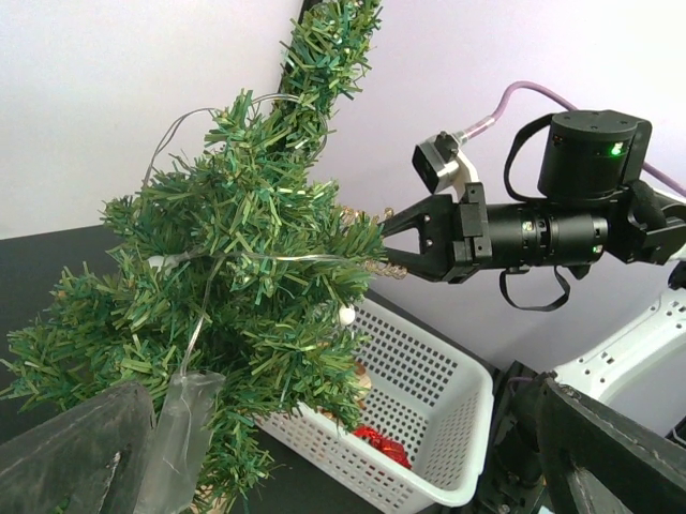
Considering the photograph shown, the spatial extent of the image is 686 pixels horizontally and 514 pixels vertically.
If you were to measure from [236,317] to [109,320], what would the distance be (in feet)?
0.243

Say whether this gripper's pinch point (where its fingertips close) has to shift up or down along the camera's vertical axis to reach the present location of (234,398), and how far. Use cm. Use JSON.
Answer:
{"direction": "down", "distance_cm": 3.9}

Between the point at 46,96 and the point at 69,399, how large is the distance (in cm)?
54.5

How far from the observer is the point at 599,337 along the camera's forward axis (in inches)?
31.06

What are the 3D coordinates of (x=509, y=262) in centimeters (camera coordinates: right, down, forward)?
(13.6, 0.2, 34.9)

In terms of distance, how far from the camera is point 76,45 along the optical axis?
602 millimetres

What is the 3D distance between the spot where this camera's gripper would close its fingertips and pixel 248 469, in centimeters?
15.5

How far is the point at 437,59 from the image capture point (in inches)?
31.73

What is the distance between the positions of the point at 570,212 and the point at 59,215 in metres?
0.769

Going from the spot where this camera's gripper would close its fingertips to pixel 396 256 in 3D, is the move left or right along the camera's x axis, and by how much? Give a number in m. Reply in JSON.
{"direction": "right", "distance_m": 0.042}

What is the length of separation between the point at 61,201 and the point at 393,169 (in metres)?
0.628

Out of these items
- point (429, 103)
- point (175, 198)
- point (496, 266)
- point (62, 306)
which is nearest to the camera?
point (175, 198)

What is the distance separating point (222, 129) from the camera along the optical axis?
208 mm

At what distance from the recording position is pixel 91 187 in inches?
28.86

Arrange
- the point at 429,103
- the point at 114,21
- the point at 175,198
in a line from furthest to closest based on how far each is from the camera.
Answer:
1. the point at 429,103
2. the point at 114,21
3. the point at 175,198

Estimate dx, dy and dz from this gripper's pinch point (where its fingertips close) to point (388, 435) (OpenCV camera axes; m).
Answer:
(0.058, 0.203, 0.470)

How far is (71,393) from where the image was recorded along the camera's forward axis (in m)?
0.254

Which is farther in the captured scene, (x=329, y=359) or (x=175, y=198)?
(x=329, y=359)

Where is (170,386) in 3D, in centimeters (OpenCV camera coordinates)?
(-9.3, 6.7, 22.3)

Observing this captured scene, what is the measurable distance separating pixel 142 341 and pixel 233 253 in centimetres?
6.9

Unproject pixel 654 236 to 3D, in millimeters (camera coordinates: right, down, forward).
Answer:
(248, -20, 334)

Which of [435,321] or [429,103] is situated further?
[435,321]

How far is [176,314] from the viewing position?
234mm

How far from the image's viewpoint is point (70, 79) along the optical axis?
0.616 meters

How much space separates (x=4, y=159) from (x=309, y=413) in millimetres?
573

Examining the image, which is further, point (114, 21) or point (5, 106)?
point (114, 21)

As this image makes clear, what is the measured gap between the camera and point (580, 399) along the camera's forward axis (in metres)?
0.081
